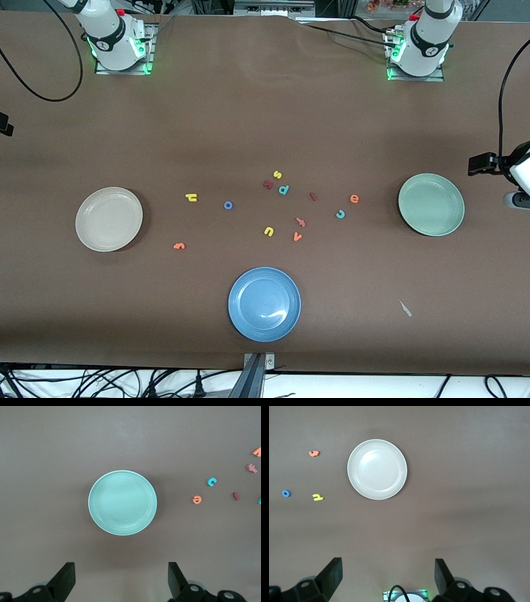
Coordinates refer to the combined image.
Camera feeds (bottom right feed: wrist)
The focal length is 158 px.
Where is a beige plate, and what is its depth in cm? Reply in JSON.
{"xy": [377, 469], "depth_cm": 54.5}
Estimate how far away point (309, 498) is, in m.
0.580
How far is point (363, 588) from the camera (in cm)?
69.1
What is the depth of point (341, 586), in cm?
68.9
